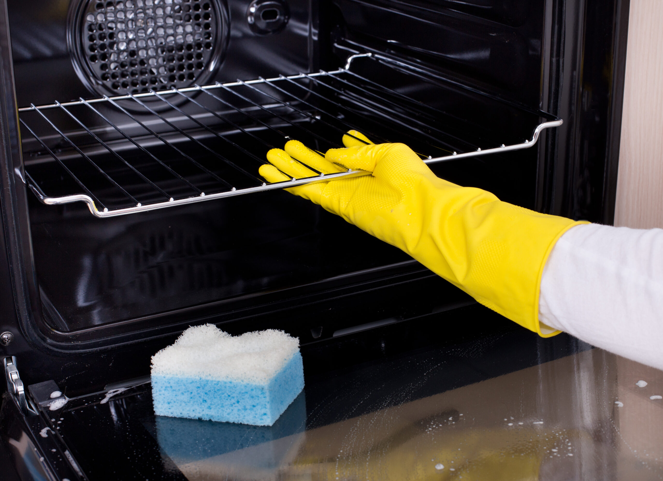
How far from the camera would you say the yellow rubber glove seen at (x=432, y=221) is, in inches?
approximately 32.1 inches
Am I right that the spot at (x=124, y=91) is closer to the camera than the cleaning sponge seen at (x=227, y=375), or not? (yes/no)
no
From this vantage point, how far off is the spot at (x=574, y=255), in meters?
approximately 0.733 meters
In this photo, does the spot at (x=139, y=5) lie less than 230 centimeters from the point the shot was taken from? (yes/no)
yes
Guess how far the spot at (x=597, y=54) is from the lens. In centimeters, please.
approximately 89.9 centimeters
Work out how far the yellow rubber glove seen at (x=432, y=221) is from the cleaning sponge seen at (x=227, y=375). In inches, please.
approximately 8.6 inches
